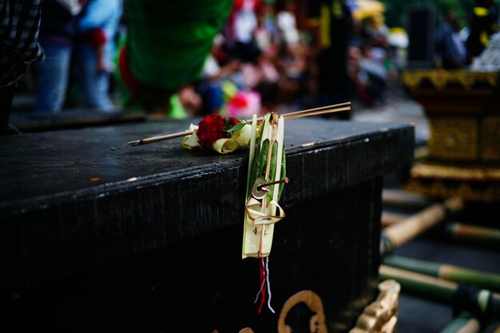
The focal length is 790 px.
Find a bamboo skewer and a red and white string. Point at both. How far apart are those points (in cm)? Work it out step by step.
Bamboo skewer: at (260, 119), depth ~ 89.3 cm
Red and white string: at (264, 285), depth ~ 94.8 cm
Gap in the image plane ~ 19.7 cm
Depth gap = 94.8 - 89.3 = 5.5 cm
Total distance = sqrt(gap in the image plane**2 + depth gap**2) = sqrt(19.7**2 + 5.5**2) = 20.5 cm
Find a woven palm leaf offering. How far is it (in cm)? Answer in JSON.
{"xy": [258, 172], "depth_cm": 84.5}
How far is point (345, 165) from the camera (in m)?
0.99
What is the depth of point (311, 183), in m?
0.94
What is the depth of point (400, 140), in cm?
109.8
